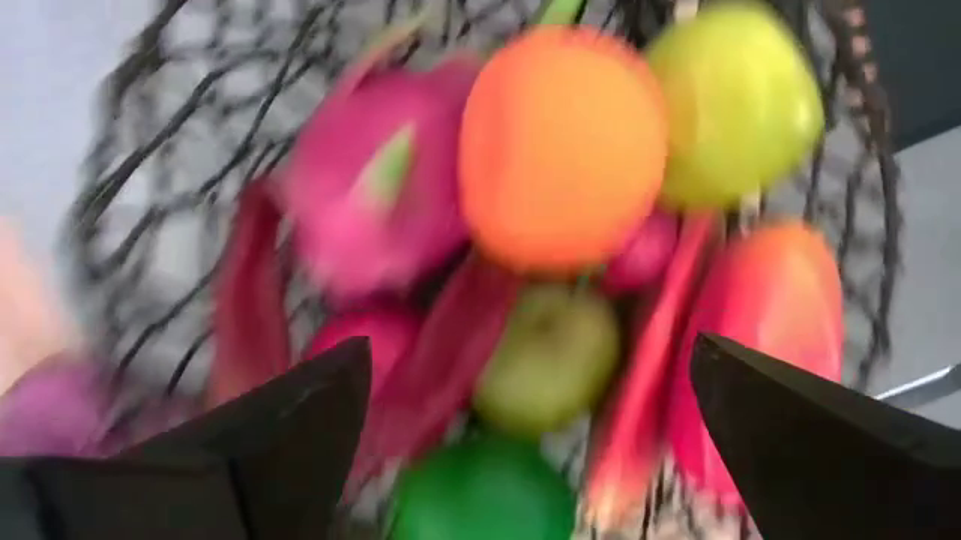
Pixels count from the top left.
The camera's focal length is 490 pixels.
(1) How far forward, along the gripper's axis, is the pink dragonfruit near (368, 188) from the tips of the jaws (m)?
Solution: 0.096 m.
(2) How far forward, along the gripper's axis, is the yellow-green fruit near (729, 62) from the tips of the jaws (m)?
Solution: 0.076 m.
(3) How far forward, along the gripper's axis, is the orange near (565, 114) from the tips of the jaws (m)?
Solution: 0.062 m.
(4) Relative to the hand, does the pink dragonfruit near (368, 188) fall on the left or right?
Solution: Left.
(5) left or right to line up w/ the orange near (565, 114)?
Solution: Right.
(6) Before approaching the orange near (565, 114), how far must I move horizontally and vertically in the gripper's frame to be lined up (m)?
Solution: Right 0.015 m; up 0.049 m.
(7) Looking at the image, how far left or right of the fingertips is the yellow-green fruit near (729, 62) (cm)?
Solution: Right 7.0 cm.
